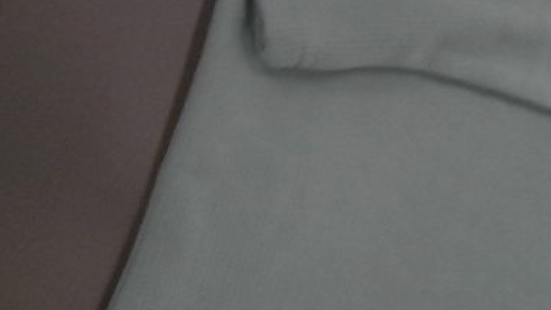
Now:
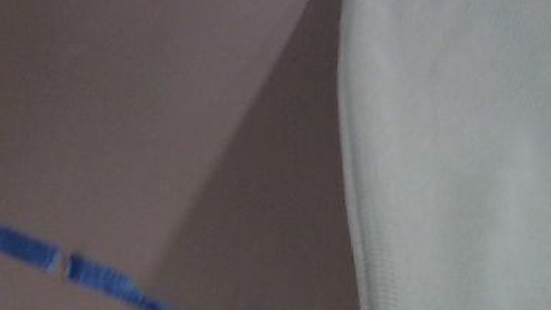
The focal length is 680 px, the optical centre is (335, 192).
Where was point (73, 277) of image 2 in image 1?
out of view
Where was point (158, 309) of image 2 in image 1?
out of view
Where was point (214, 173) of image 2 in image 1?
out of view
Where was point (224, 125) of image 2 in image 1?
out of view
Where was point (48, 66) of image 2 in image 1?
out of view
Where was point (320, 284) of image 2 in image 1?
out of view
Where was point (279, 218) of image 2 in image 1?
out of view
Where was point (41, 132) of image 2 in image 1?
out of view
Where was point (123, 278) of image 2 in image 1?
out of view
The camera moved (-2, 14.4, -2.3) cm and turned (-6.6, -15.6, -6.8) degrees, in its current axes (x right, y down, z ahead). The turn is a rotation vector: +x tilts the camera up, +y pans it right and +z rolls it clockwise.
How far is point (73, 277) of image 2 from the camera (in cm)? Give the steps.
In image 1: out of view, so can't triangulate
Estimated depth: about 26.6 cm
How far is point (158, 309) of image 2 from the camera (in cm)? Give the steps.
In image 1: out of view, so can't triangulate
Estimated depth: about 27.4 cm
